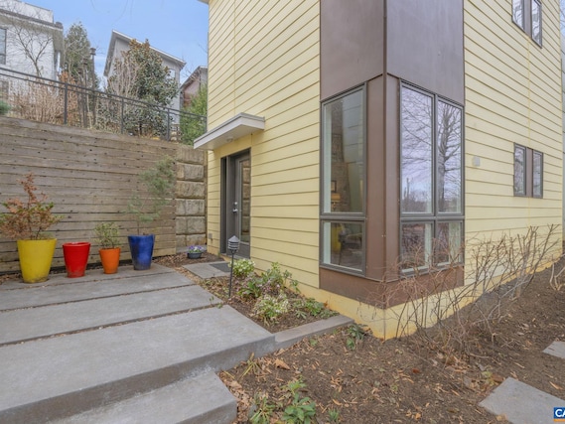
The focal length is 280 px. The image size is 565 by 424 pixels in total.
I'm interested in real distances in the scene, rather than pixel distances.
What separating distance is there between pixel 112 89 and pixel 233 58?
6.04 meters

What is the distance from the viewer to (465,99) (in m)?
4.04

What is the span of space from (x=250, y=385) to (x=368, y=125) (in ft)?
8.76

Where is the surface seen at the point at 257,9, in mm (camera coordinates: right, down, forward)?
(-451, -3590, 4972)

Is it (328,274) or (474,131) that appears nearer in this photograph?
(328,274)

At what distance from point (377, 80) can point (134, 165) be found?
183 inches

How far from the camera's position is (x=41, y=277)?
3.96 m

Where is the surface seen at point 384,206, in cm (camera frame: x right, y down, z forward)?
(102, -6, 287)

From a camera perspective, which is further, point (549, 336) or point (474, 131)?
point (474, 131)

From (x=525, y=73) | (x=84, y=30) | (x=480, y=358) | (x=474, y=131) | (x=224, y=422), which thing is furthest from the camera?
(x=84, y=30)

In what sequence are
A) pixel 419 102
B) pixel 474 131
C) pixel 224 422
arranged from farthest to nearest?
pixel 474 131 > pixel 419 102 > pixel 224 422

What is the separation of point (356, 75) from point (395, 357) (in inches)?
115

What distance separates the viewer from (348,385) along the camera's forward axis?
2223 millimetres

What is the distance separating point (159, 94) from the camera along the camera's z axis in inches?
380

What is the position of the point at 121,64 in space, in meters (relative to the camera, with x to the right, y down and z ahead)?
(-5.48, -5.03, 9.32)

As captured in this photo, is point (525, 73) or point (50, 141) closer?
point (50, 141)

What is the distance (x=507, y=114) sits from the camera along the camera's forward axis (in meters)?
5.01

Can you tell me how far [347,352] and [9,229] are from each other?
4.65 metres

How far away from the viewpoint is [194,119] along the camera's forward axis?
869 centimetres

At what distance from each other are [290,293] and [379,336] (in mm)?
1313

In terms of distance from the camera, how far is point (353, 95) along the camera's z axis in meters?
3.23

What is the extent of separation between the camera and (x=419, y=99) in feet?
11.0

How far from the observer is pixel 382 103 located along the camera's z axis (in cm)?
290
